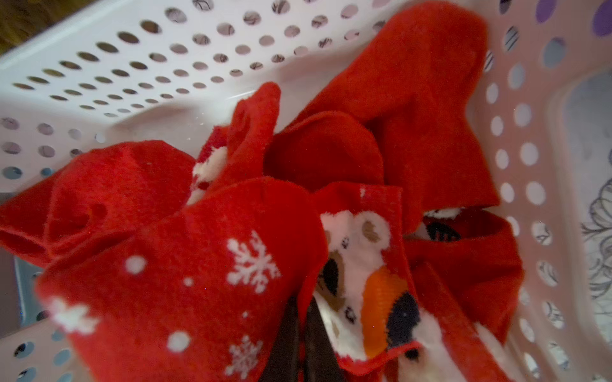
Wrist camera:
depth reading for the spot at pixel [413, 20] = 4 in.
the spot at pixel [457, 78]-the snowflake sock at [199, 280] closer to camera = The snowflake sock at [199, 280].
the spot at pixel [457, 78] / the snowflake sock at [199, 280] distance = 5 in.
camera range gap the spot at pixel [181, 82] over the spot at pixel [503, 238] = 2 in.
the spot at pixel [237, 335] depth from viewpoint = 3 in.
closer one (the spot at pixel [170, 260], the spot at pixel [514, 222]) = The spot at pixel [170, 260].
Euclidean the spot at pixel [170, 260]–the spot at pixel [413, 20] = 5 in.
